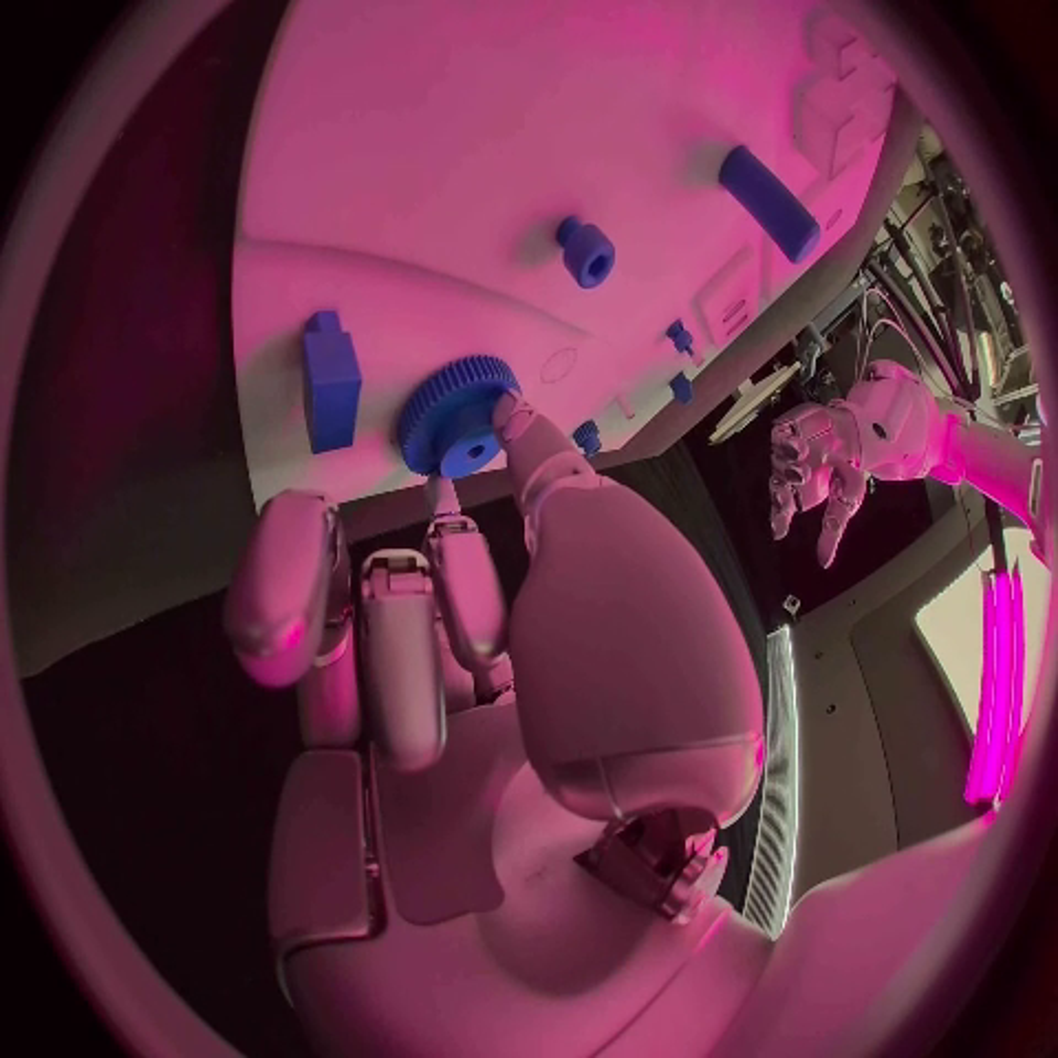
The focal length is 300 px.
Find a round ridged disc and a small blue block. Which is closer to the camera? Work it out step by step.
Round ridged disc: at (457, 415), depth: about 11.4 cm
Small blue block: at (331, 378), depth: about 5.6 cm
Depths: 5.6 < 11.4
Closer: small blue block
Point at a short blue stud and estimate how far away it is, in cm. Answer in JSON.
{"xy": [583, 250], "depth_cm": 6.1}
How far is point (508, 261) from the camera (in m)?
0.076
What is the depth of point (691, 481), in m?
1.968
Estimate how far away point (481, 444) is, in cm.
12.5
